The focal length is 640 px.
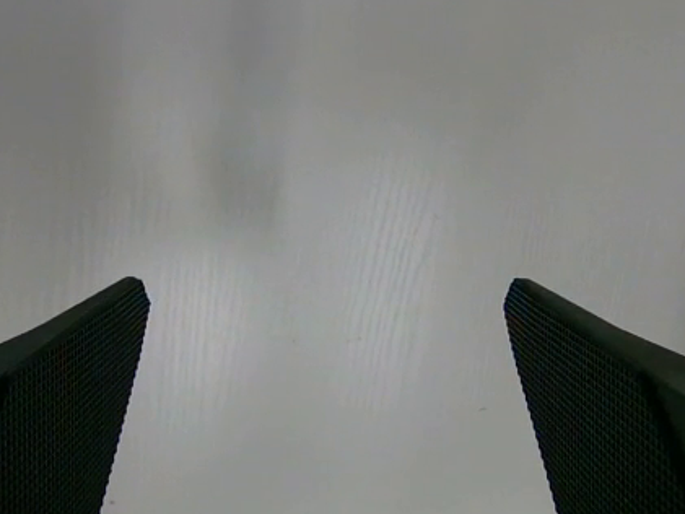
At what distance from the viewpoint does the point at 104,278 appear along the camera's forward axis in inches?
11.63

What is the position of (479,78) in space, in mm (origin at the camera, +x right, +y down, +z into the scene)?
(73, -95, 334)

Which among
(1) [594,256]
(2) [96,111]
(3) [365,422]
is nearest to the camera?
(2) [96,111]

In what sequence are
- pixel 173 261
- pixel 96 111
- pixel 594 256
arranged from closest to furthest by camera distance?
pixel 96 111
pixel 173 261
pixel 594 256

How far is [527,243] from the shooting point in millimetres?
363

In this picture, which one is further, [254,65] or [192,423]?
[192,423]

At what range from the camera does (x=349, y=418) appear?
34.9cm

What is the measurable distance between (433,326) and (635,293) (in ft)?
0.451

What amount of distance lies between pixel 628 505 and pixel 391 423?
27.2 centimetres

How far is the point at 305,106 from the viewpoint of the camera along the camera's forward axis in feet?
1.011

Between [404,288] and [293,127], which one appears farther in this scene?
[404,288]

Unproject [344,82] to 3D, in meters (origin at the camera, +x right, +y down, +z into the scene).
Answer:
(0.001, -0.087, 0.312)

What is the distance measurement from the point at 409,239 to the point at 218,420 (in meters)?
0.134

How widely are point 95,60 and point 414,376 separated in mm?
228

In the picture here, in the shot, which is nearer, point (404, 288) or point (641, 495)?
point (641, 495)

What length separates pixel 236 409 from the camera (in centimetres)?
32.9

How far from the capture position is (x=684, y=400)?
0.080 m

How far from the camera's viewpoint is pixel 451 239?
34.8 centimetres

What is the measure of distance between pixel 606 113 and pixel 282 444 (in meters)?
0.259

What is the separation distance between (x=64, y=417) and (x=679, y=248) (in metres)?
0.392

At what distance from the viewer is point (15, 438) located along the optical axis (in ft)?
0.289

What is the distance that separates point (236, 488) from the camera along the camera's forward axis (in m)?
0.337

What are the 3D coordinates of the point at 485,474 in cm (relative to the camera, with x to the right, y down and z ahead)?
(8.5, 12.8, 38.5)
